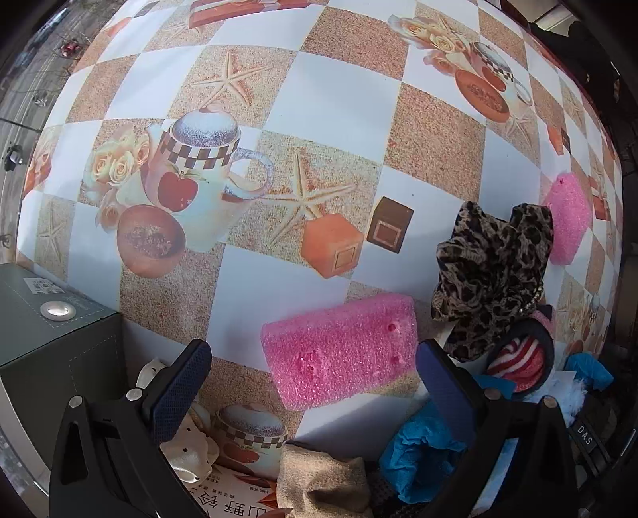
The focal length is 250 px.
**Distance of the surface at (344, 66) from the lens?
A: 105 millimeters B: 181 millimeters**
A

**how far is it the surface at (436, 240) to the surface at (429, 240)**
5 millimeters

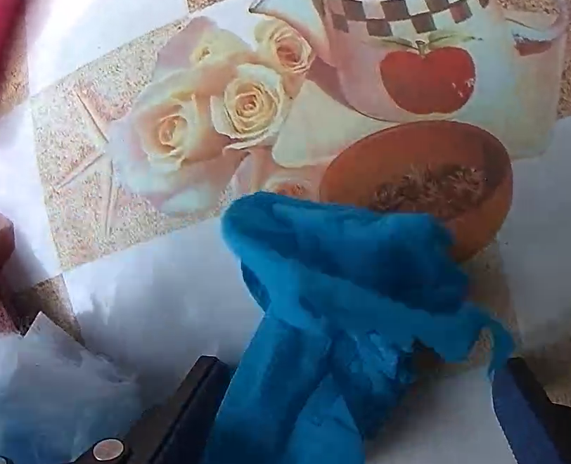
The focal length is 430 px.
**Distance of the surface at (94, 356) from the lens?
A: 110 millimeters B: 173 millimeters**
A

**how far is it the surface at (79, 41) to the surface at (319, 19)
A: 71 millimeters B: 43 millimeters C: 16 millimeters D: 26 millimeters**
A

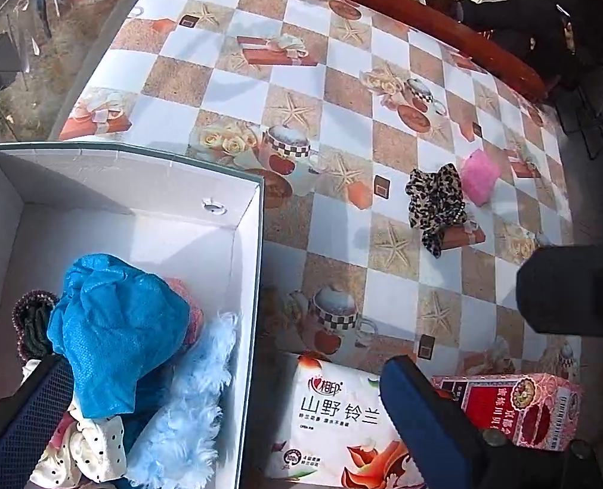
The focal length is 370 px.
**Distance of the surface at (213, 133) from the lens?
A: 2340 millimeters B: 343 millimeters C: 650 millimeters D: 1234 millimeters**
B

**how far is it the surface at (336, 84) to the surface at (152, 430)
A: 3065 millimeters B: 411 millimeters C: 803 millimeters D: 1569 millimeters**
B

